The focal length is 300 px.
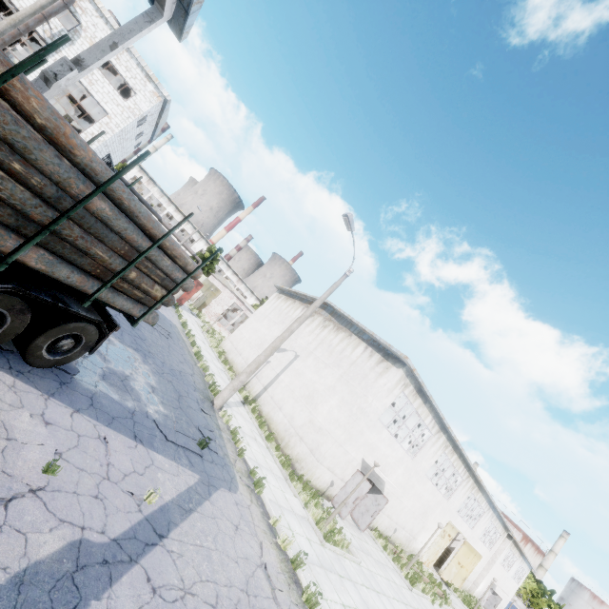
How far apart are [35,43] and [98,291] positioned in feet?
147

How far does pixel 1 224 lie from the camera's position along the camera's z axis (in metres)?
4.02

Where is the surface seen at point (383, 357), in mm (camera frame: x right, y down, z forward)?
(4443, 2989, 17234)

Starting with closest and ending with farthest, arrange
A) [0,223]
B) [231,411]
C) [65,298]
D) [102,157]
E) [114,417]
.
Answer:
[0,223] → [65,298] → [114,417] → [231,411] → [102,157]

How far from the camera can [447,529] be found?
24922 mm

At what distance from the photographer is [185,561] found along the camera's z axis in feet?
16.9

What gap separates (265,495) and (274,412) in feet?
29.8

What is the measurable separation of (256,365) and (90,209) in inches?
398

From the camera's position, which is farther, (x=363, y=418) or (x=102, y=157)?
(x=102, y=157)

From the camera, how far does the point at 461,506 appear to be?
36.7 metres

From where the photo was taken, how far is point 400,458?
18.5m

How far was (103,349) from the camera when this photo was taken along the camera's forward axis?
29.5ft

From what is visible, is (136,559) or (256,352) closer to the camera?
(136,559)

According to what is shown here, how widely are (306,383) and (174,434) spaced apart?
37.4 ft

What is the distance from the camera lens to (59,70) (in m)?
7.29

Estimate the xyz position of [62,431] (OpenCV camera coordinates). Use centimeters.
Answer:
(-417, 219, 524)

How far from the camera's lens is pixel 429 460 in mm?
20328

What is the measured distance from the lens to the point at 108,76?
104 ft

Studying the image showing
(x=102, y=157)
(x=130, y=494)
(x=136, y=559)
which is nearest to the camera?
(x=136, y=559)

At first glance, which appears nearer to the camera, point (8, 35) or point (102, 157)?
point (8, 35)

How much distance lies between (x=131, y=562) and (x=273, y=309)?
2346cm

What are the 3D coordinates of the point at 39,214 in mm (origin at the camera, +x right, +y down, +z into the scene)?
(-3508, -1190, 4031)

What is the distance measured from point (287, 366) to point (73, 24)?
3558 cm
